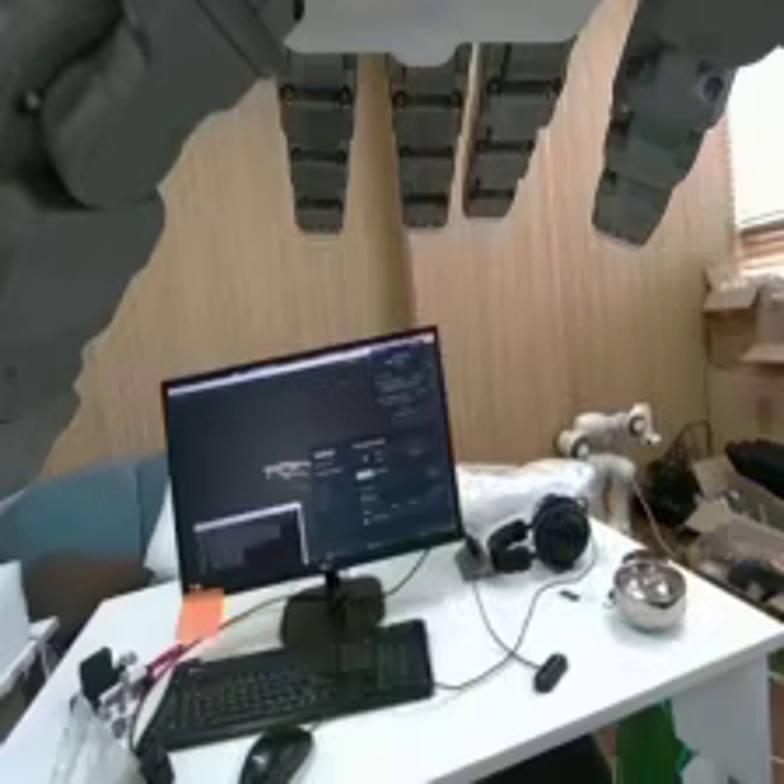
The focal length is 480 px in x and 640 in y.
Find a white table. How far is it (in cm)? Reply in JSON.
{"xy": [509, 719], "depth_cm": 64.8}
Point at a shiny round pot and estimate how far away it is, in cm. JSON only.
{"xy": [652, 593], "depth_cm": 76.9}
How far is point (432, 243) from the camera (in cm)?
255.3
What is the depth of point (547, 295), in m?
2.772
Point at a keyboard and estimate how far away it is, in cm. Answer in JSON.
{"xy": [292, 687], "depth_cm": 75.1}
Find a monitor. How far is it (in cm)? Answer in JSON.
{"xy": [316, 463], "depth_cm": 93.2}
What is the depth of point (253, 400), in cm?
93.0
